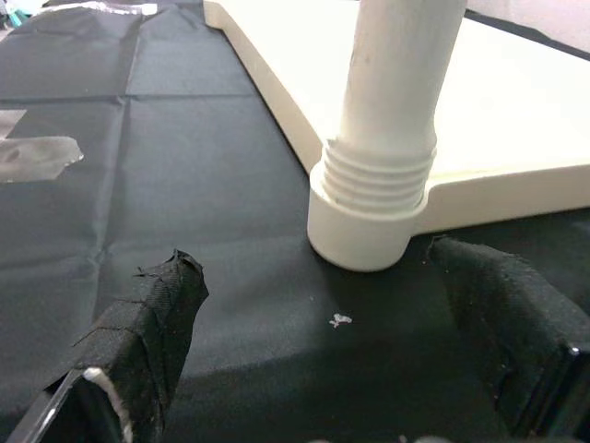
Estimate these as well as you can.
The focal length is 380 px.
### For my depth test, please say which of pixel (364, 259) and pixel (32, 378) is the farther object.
pixel (364, 259)

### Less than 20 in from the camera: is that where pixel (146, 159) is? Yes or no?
Yes.

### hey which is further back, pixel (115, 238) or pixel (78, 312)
pixel (115, 238)

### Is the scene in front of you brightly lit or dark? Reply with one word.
Bright

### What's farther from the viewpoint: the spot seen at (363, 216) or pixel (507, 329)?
spot seen at (363, 216)

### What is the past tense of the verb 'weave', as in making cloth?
Wove

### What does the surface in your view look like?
It is a flat surface with a black, creased covering.

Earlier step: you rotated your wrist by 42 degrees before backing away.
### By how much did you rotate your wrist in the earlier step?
42 degrees

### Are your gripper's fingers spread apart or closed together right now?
My gripper is open, with its fingers spread apart.

